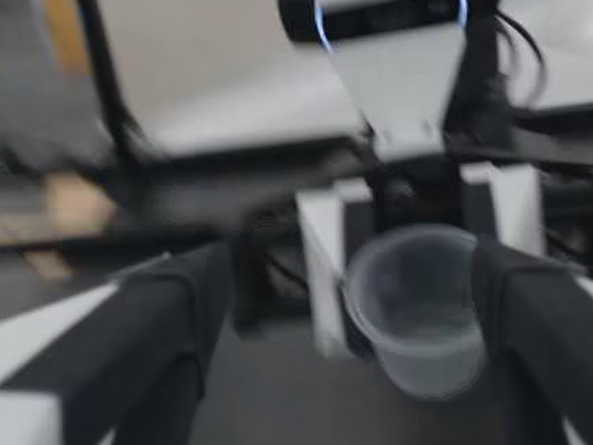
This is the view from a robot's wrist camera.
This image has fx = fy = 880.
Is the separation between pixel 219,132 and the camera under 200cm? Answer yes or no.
yes
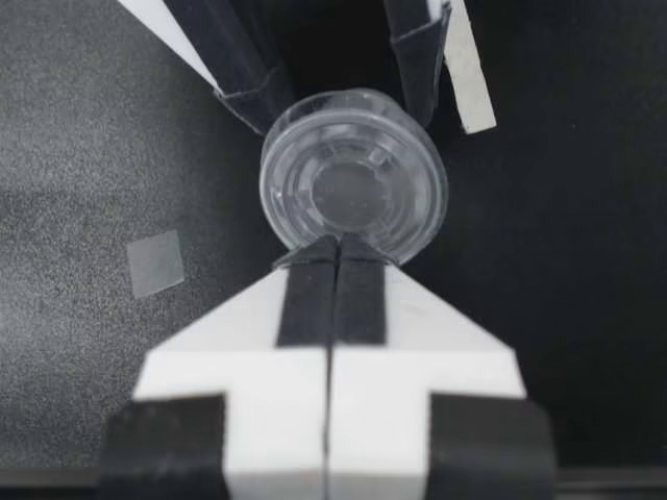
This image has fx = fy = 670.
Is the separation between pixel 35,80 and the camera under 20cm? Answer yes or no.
no
